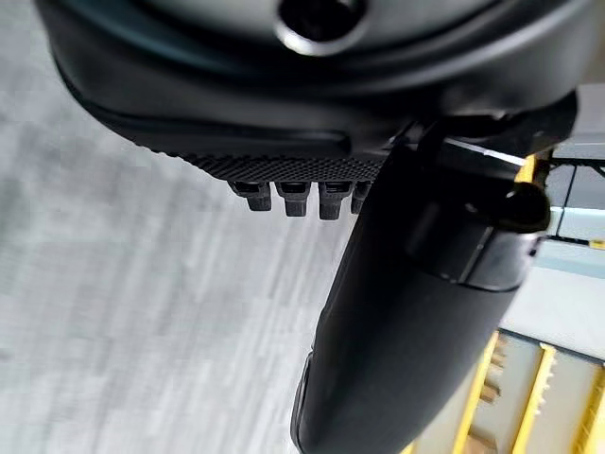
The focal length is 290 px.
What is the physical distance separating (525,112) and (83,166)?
2.173 ft

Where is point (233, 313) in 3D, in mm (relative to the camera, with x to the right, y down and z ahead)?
(-264, 237, 925)

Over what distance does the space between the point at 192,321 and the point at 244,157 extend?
83.4cm

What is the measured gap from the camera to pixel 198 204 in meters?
0.72

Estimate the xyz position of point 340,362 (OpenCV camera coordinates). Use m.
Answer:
(0.005, 0.026, 0.061)

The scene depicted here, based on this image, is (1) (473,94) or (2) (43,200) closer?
(1) (473,94)

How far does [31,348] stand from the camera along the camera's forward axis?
1.724ft

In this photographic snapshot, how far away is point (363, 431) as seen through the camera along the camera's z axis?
6.6cm

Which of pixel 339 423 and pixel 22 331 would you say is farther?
pixel 22 331

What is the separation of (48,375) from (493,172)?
0.80 m

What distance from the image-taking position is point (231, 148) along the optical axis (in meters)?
0.06

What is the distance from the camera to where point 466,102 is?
4.7 centimetres

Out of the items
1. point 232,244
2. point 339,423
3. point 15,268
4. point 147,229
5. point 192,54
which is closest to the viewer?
point 192,54

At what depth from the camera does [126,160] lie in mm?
567

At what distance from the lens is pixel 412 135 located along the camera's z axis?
0.181 ft

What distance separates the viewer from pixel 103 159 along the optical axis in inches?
21.15

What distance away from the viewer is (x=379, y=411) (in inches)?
2.43

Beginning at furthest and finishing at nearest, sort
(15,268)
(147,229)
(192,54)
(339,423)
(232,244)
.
(232,244) → (147,229) → (15,268) → (339,423) → (192,54)

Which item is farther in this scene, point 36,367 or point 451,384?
point 36,367

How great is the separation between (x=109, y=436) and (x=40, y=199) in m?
0.59

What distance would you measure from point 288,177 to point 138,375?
83.4 centimetres

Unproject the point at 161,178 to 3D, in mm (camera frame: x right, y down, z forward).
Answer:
(-341, -136, 631)

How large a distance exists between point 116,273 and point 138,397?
13.91 inches
